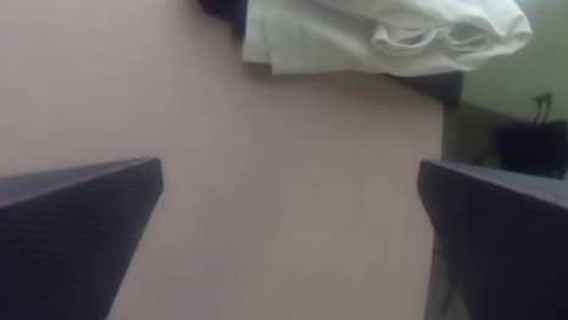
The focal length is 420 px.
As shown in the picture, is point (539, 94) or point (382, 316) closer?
point (382, 316)

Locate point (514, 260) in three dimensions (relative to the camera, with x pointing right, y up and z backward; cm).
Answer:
(4.2, -2.1, -6.8)

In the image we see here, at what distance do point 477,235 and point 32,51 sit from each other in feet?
1.241

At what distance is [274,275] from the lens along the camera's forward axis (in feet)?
1.220

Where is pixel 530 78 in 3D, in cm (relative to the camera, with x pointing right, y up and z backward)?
(77.6, 21.8, -113.8)

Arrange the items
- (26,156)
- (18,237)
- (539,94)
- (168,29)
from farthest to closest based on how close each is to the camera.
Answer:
1. (539,94)
2. (168,29)
3. (26,156)
4. (18,237)

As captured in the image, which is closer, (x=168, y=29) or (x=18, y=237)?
(x=18, y=237)

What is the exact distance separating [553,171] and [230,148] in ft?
5.281

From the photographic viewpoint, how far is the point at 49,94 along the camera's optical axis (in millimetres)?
327

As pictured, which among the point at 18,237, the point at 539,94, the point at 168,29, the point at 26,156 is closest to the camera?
the point at 18,237

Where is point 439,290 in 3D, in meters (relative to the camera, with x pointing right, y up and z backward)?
(0.543, -0.491, -1.393)

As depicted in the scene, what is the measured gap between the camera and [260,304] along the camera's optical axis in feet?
1.195

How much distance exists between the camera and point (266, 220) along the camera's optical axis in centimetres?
37.6

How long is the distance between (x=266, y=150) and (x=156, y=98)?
0.110 m

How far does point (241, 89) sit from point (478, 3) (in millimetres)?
264

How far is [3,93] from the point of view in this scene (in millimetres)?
312

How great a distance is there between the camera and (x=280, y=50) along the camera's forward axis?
36.7cm

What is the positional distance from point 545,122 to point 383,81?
1.406 meters

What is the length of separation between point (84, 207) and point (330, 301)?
13.57 inches

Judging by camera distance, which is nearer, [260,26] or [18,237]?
[18,237]

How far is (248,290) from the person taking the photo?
363mm

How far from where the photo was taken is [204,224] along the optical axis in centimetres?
35.9

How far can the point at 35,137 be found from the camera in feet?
1.049
